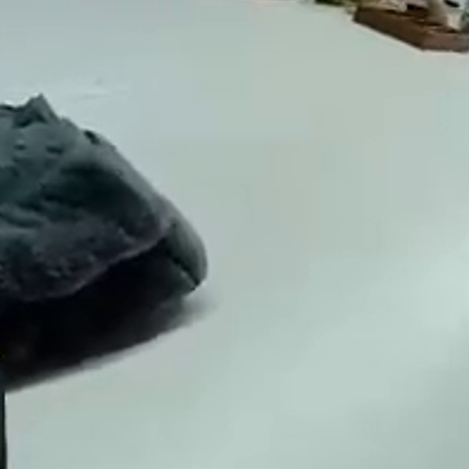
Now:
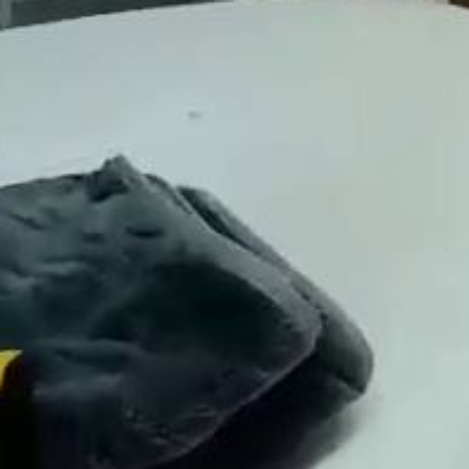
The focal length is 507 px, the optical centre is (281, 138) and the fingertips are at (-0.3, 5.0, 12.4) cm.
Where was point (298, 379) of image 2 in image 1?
[153, 260]
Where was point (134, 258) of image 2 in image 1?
[50, 162]
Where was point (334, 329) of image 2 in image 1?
[180, 231]
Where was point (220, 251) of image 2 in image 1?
[109, 162]
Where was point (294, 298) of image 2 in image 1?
[155, 200]
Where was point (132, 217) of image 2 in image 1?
[49, 139]
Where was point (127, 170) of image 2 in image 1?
[46, 107]
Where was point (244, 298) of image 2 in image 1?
[123, 190]
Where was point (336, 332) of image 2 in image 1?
[182, 233]
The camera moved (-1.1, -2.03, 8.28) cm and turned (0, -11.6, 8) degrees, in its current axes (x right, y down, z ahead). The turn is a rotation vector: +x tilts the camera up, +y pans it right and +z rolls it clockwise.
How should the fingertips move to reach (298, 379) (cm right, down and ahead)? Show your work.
In image 1: (153, 260)
Lens distortion: too large to triangulate
Depth by eye ≈ 16.6 cm
Right of the camera ≈ 0.6 cm
Down from the camera ≈ 8.6 cm
From the fingertips = (right, down, depth) − fingertips = (0.6, 8.6, 16.6) − (-0.3, 5.0, 12.4) = (0.9, 3.6, 4.2) cm
Between the fingers? no
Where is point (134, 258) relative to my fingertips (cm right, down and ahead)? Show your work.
In image 1: (50, 162)
Lens distortion: large, but it mostly cancels out here
Without the rotation = (50, 162) rotated by (0, 11.6, -8) degrees = (170, 183)
Shift in y = 183 − 258 = -75 px
Pixels from centre = 183 − 138 = 45 px
Depth = (focal length × move down − pixels from centre × move ahead) / shift = (507 × (-2.03) − 45 × 8.28) / (-75) = (-1029.21 − 372.6) / (-75) = -1401.81 / (-75) = 18.7 cm
Right of the camera ≈ -5.7 cm
Down from the camera ≈ 4.6 cm
From the fingertips = (right, down, depth) − fingertips = (-5.7, 4.6, 18.7) − (-0.3, 5.0, 12.4) = (-5.4, -0.4, 6.3) cm
Between the fingers? no
